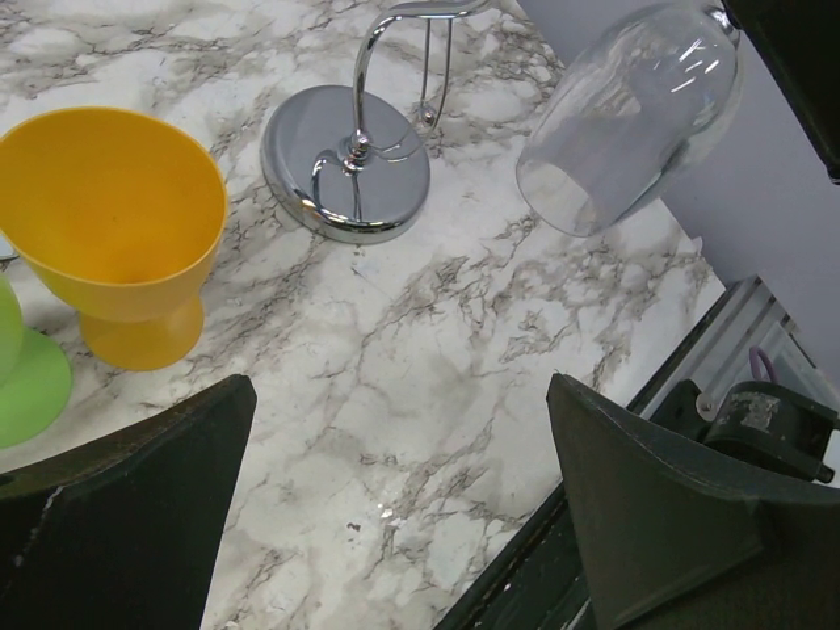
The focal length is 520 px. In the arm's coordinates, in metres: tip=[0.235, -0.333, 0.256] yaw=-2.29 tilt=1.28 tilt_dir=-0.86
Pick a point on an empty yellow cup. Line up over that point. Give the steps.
Empty yellow cup: at (112, 223)
Going straight down, the gripper lands at: (269, 465)
Offset right in the image ≈ -0.109 m
Offset up in the image ≈ 0.113 m
Image right, in the arm's axes = (cos(yaw), sin(yaw)) = (cos(-2.29), sin(-2.29)) = (-0.659, -0.752)
Image up, in the arm's axes = (-sin(yaw), cos(yaw)) = (0.752, -0.659)
Move = offset right × image right + offset up × image up = -0.109 × (-0.659, -0.752) + 0.113 × (0.752, -0.659) = (0.157, 0.008) m
Goal = tip + move = (0.235, -0.333) + (0.157, 0.008) = (0.392, -0.325) m
Distance to move = √(0.157² + 0.008²) = 0.157 m
Lined up before moving (within 0.02 m)? 0.157 ≥ 0.02, so no
